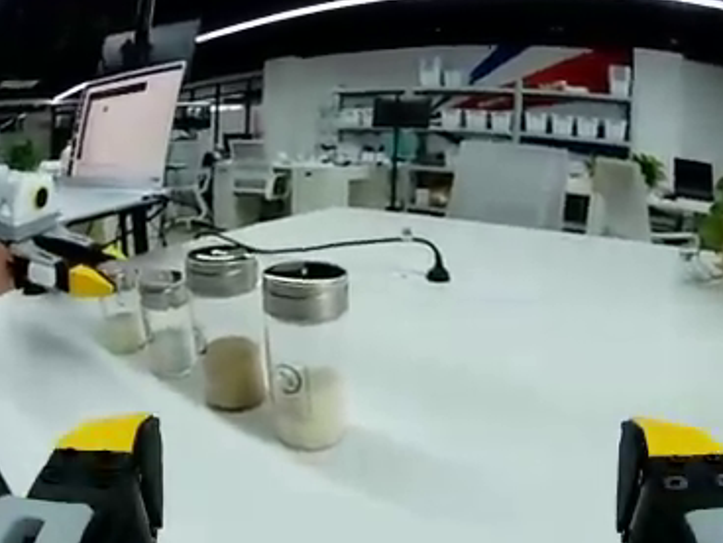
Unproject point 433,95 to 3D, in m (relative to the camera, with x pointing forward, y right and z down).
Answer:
(5.158, 0.947, -2.360)

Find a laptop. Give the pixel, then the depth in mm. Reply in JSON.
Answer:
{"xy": [122, 120], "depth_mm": 709}

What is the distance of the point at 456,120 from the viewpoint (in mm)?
5096

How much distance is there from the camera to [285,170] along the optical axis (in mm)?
3825

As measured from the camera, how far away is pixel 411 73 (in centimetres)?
520.3

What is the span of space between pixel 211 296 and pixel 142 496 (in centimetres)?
22.4

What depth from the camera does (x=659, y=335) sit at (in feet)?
1.401

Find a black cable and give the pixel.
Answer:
(360, 242)

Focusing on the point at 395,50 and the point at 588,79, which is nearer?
the point at 588,79

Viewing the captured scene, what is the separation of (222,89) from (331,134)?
1.925 meters

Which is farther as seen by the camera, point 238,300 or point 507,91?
point 507,91

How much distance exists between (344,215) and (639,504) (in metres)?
1.202

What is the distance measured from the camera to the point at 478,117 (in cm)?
494.6

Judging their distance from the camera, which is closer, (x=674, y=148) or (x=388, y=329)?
(x=388, y=329)

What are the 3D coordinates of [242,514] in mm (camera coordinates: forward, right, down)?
(211, -73, 146)

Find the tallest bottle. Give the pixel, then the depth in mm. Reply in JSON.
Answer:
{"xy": [303, 353], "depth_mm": 255}

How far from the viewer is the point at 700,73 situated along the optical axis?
10.963ft

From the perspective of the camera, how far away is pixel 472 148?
1.572 m

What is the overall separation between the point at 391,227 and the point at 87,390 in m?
0.863

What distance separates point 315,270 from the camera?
0.894 feet

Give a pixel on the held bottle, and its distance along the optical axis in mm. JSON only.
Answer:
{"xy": [122, 321], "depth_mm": 371}
